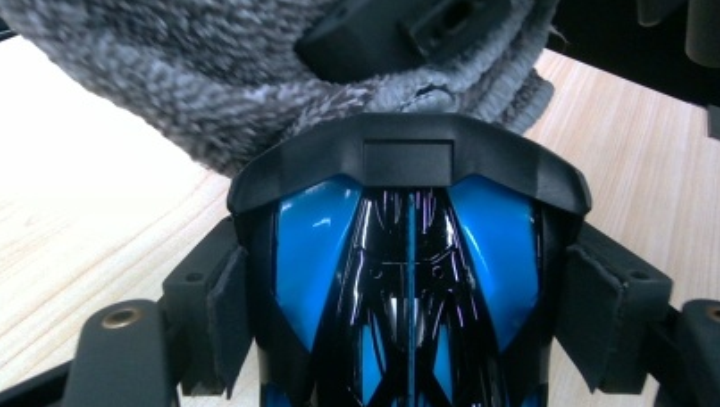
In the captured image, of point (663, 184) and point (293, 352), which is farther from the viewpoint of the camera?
point (663, 184)

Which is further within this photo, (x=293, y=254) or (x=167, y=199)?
(x=167, y=199)

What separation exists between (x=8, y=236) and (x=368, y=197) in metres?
0.231

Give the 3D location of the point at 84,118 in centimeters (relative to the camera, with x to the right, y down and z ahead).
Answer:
(-18.7, -5.8, 26.2)

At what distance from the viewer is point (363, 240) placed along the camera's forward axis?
0.246 ft

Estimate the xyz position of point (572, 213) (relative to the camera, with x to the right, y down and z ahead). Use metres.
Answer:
(0.041, 0.002, 0.075)

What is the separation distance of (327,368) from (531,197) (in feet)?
0.170

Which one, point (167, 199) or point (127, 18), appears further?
point (167, 199)

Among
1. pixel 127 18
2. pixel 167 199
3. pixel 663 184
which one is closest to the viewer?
pixel 127 18

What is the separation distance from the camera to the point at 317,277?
7.7 centimetres

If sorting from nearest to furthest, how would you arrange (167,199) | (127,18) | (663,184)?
(127,18) < (167,199) < (663,184)

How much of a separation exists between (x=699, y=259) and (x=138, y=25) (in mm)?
308

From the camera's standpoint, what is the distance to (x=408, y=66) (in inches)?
3.01

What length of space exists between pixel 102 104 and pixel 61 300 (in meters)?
0.150

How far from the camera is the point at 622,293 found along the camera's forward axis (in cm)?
6.1

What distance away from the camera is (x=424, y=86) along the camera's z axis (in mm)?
78

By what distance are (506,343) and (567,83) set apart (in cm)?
33.4

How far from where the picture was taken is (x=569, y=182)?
7.2 cm

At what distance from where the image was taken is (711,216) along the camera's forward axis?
0.261 m

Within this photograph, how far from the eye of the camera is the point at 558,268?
77mm

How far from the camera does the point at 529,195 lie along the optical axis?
0.072m

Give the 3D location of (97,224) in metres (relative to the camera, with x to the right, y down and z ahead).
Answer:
(-0.146, 0.011, 0.214)
